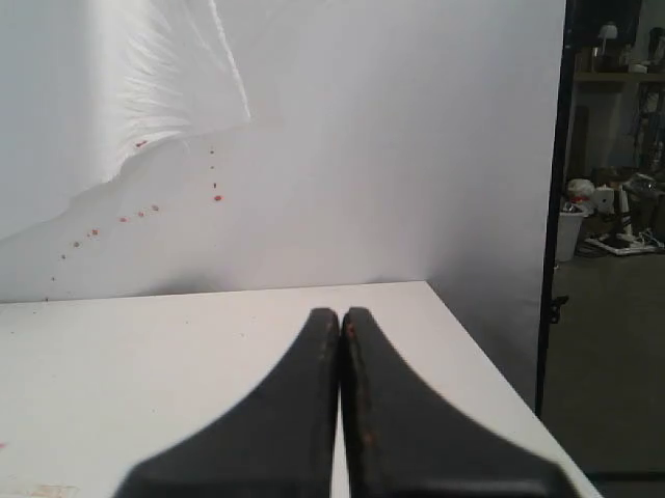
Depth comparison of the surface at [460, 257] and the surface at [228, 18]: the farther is the surface at [460, 257].
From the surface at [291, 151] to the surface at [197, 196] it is 14.2 centimetres.
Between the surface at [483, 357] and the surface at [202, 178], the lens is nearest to the surface at [483, 357].
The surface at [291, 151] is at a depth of 69.9 centimetres.
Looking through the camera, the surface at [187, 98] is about 63.5 centimetres away.
